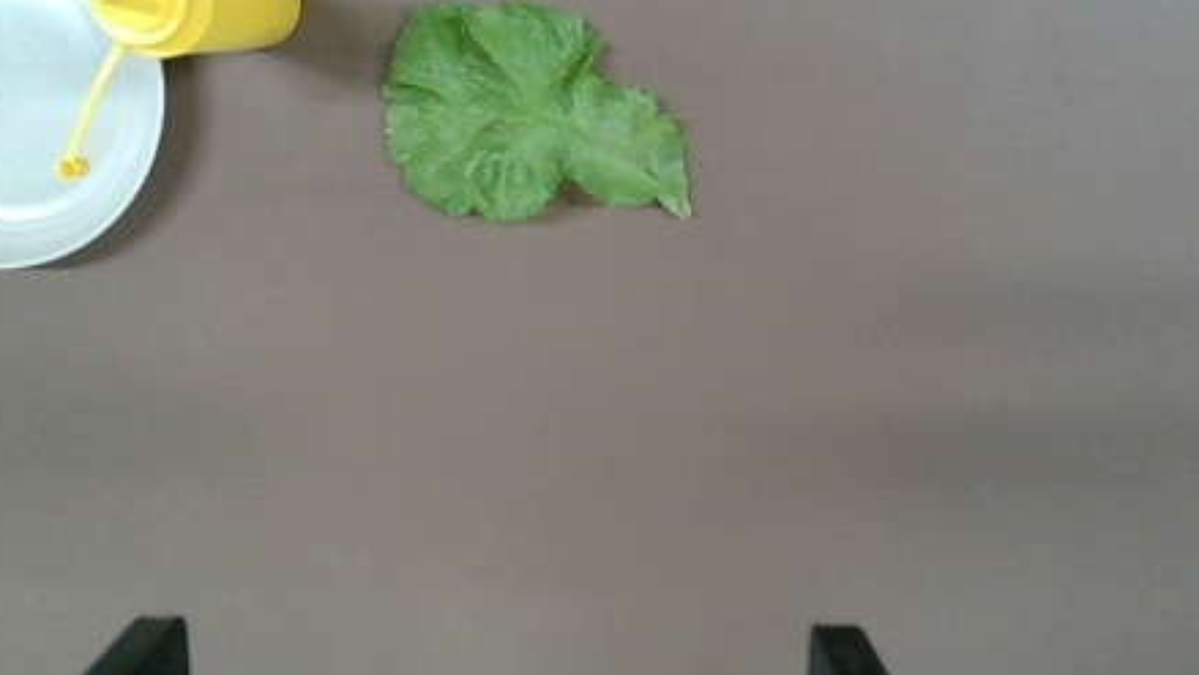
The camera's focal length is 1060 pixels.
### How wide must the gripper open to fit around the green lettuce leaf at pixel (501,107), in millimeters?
139 millimeters

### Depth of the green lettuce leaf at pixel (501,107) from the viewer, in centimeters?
54.3 centimeters

